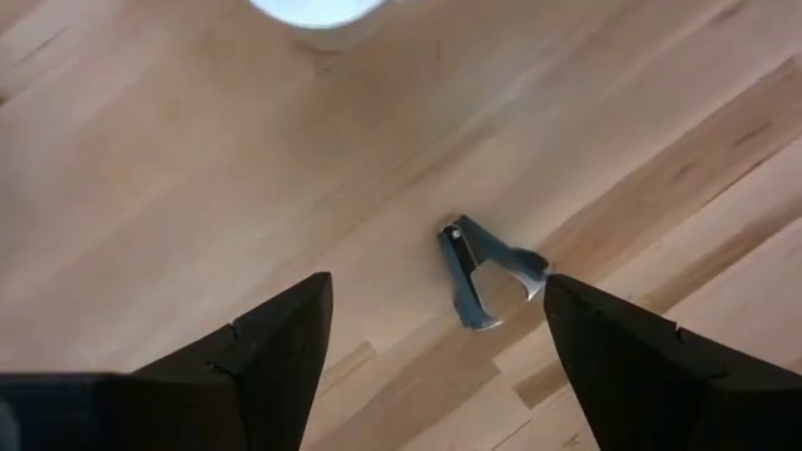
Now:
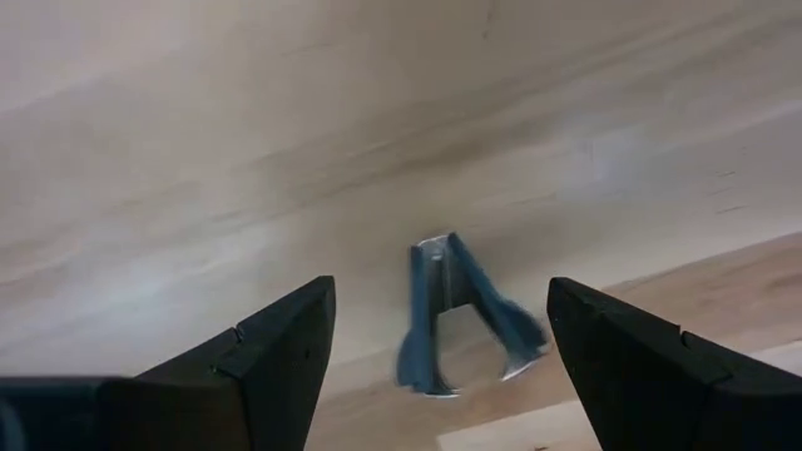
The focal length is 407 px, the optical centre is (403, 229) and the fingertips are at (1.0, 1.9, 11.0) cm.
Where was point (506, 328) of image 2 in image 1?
[518, 266]
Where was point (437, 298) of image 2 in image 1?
[467, 263]
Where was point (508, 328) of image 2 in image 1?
[519, 266]
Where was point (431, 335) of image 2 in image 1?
[471, 287]
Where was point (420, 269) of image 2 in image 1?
[447, 248]
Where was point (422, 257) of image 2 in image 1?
[446, 239]
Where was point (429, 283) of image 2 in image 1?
[457, 255]
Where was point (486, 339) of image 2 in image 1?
[508, 277]
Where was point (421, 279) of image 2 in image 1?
[451, 254]
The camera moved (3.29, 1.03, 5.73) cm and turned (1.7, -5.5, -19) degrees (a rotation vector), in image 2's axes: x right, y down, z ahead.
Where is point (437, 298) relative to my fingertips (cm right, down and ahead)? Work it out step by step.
Same point in image 1: (467, 263)
Lens distortion: small
Without the rotation = (467, 263) rotated by (-1.7, 5.5, 19) degrees = (490, 302)
Parallax in x = 490 - 437 = 53 px
Pixels from centre = 490 - 403 = 87 px
Depth = (focal length * move right - pixels from centre * move ahead) / parallax = (407 * 3.29 - 87 * 5.73) / 53 = (1339.03 - 498.51) / 53 = 840.52 / 53 = 15.9 cm
Right of the camera = (x - centre x) * depth / focal length = (437 - 403) * 15.9 / 407 = 1.3 cm
Down from the camera = (y - centre y) * depth / focal length = (298 - 229) * 15.9 / 407 = 2.7 cm
From the fingertips = (right, down, depth) - fingertips = (1.3, 2.7, 15.9) - (1.0, 1.9, 11.0) = (0.3, 0.8, 4.9) cm
Between the fingers? no
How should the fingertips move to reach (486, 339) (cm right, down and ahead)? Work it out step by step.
Same point in image 1: (508, 277)
Lens distortion: small
Without the rotation = (508, 277) rotated by (-1.7, 5.5, 19) degrees = (526, 330)
Parallax in x = 526 - 486 = 40 px
Pixels from centre = 526 - 403 = 123 px
Depth = (focal length * move right - pixels from centre * move ahead) / parallax = (407 * 3.29 - 123 * 5.73) / 40 = (1339.03 - 704.79) / 40 = 634.24 / 40 = 15.9 cm
Right of the camera = (x - centre x) * depth / focal length = (486 - 403) * 15.9 / 407 = 3.2 cm
Down from the camera = (y - centre y) * depth / focal length = (339 - 229) * 15.9 / 407 = 4.3 cm
From the fingertips = (right, down, depth) - fingertips = (3.2, 4.3, 15.9) - (1.0, 1.9, 11.0) = (2.2, 2.4, 4.9) cm
Between the fingers? no
